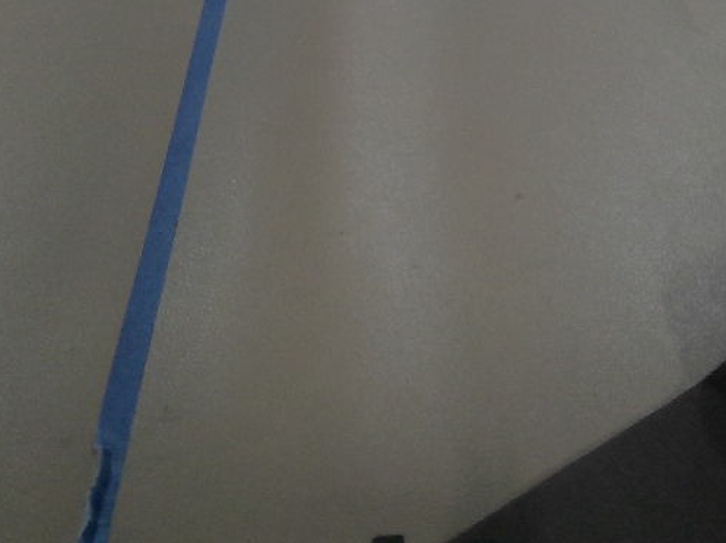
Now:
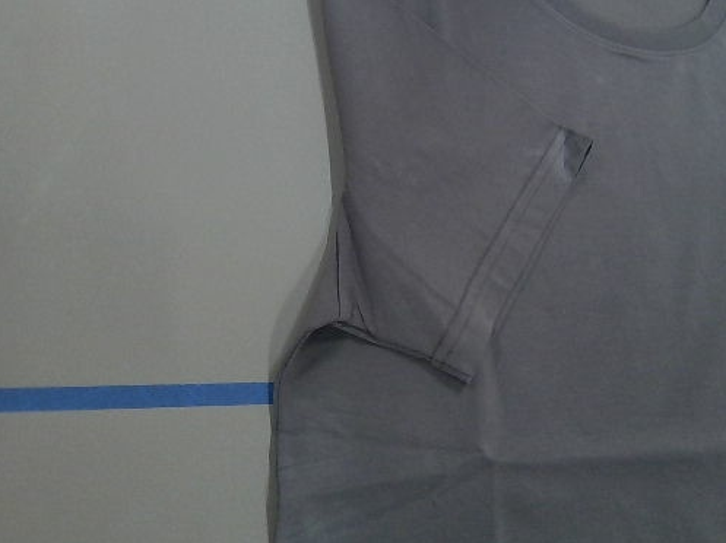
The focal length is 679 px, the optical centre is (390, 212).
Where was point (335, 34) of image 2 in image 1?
out of view
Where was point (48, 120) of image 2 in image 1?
out of view
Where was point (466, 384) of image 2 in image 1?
out of view
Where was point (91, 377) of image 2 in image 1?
out of view
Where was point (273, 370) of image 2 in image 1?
out of view
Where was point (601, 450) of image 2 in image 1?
out of view
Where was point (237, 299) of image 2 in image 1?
out of view
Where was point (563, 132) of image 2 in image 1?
out of view
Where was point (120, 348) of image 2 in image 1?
out of view
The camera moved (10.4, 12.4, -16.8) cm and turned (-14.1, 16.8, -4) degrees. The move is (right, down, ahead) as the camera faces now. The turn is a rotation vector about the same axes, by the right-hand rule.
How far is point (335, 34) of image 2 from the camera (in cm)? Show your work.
Match in image 1: out of view, so can't triangulate
Depth by eye ~ 39.7 cm
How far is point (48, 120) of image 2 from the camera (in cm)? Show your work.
Match in image 1: out of view, so can't triangulate
Depth by eye ~ 33.4 cm
